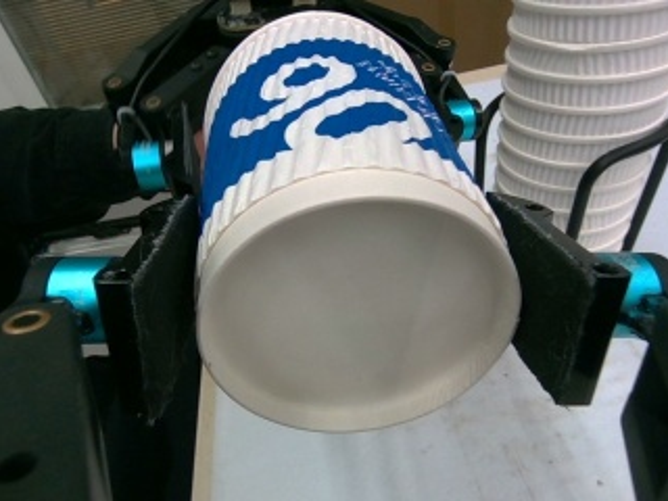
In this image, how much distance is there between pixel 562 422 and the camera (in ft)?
0.83

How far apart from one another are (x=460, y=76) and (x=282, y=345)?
2.088 feet

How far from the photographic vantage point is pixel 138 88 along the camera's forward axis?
161 millimetres

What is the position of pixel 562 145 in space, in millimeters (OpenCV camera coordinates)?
(113, -52, 232)

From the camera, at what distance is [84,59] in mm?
2373

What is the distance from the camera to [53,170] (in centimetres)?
32.1

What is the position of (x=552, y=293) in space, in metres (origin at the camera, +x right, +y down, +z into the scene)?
(0.039, 0.008, 0.085)

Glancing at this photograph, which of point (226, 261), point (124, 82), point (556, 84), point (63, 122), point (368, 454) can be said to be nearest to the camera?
point (226, 261)

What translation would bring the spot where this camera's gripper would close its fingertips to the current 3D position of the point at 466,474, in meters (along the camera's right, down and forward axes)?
(0.067, 0.110, 0.125)

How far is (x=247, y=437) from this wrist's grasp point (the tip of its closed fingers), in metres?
0.20

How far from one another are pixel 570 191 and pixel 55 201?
350mm

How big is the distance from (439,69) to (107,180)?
0.26 m

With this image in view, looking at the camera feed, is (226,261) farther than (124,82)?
No

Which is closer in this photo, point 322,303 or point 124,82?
point 322,303

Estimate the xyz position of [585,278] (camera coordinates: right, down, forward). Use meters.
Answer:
(0.041, 0.005, 0.077)

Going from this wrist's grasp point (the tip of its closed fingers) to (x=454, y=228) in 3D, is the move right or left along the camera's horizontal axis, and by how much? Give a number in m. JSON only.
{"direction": "right", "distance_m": 0.018}

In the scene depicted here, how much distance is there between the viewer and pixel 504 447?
24.6 cm

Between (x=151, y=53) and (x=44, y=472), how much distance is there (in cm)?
16.5

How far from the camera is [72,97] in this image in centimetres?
247.5

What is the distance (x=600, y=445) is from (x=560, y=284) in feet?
0.69

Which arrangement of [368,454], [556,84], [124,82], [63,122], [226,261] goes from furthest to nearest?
[63,122], [368,454], [556,84], [124,82], [226,261]

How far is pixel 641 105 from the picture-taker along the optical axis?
8.43 inches

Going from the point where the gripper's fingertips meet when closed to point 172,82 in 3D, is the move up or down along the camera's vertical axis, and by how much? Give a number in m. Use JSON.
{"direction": "up", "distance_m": 0.069}

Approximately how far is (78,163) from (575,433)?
1.175 ft

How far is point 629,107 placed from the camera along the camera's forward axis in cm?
21.3

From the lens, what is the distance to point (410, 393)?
3.59 inches

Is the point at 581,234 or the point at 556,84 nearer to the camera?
the point at 556,84
